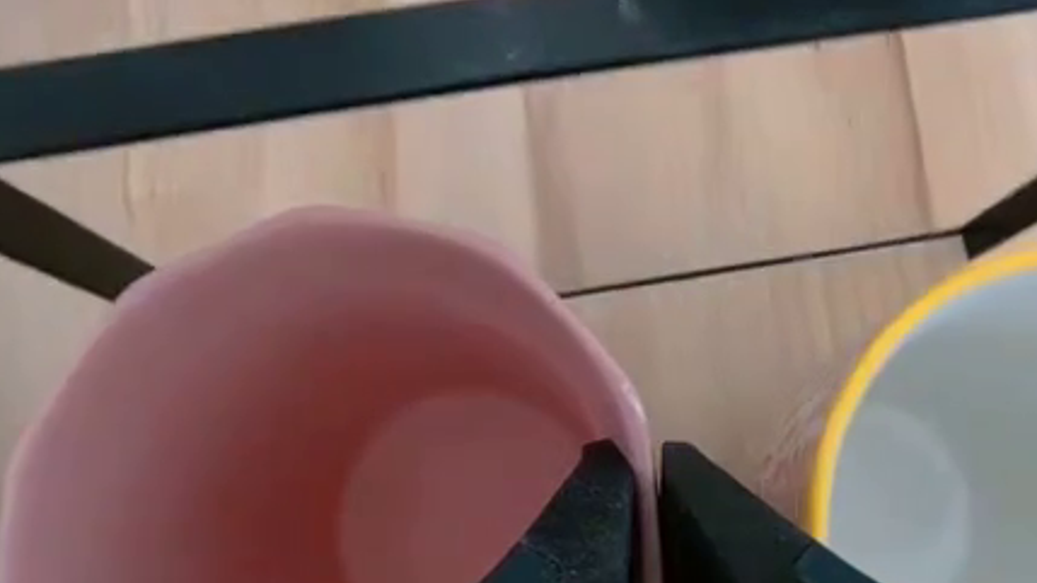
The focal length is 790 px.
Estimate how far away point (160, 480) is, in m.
0.122
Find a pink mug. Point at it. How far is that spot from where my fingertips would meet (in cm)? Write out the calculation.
Where the fingertips would meet: at (649, 473), depth: about 10.9 cm
Pink mug: at (298, 453), depth: about 14.4 cm
Ahead = object depth - fingertip depth = 14.4 - 10.9 = 3.5 cm
Right of the fingertips: about -6.1 cm
Down from the fingertips: about 0.2 cm
Straight-line distance = sqrt(ahead^2 + right^2 + down^2) = sqrt(3.5^2 + (-6.1)^2 + 0.2^2) = 7.0 cm
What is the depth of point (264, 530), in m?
0.142
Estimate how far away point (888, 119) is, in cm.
27.9
